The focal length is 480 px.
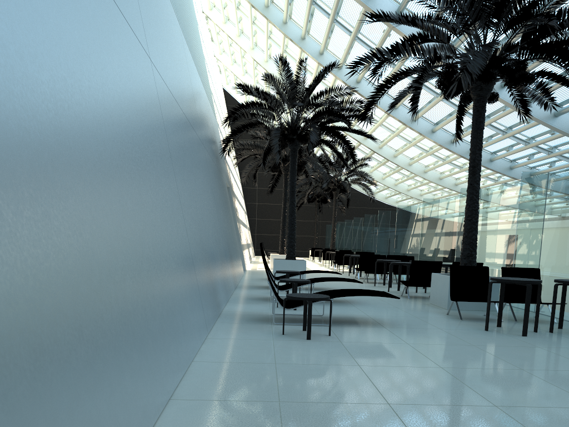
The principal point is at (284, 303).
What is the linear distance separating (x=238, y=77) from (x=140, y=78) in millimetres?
29702

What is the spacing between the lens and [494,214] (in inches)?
438

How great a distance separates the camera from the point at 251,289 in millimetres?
11906

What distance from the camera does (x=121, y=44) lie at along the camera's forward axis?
13.7 ft

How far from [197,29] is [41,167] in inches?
697

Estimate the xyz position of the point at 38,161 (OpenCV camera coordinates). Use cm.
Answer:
(-106, -61, 208)

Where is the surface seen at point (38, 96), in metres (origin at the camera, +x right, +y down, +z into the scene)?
(-1.13, -0.95, 2.22)

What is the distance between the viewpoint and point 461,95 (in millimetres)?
10023

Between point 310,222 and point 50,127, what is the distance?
37.9 meters

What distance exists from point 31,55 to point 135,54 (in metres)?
2.82

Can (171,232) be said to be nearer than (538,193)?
Yes

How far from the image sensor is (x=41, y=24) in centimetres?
243

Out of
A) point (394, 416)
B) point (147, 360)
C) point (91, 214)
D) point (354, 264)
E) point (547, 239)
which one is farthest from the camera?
point (354, 264)

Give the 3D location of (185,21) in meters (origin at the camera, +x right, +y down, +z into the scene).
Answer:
(-2.49, -7.13, 12.25)

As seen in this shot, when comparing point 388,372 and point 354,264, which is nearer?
point 388,372

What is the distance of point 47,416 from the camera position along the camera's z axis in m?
1.76

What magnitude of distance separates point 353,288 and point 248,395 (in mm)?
9821

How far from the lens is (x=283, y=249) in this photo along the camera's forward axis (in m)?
21.0

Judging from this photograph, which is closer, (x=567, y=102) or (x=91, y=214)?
(x=91, y=214)

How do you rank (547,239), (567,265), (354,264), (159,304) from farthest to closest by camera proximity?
(354,264)
(547,239)
(567,265)
(159,304)

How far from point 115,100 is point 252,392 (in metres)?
2.43

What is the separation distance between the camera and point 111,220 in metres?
2.97

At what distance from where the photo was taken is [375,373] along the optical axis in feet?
14.7
